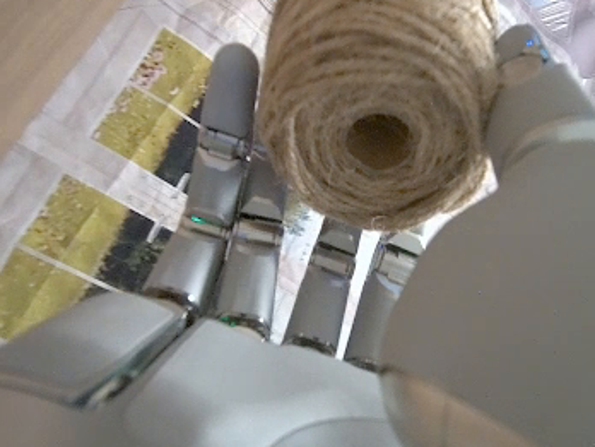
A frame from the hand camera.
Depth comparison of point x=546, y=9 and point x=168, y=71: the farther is point x=546, y=9.
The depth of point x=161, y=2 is 48 cm.
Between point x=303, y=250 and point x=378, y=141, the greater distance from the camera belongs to point x=303, y=250.
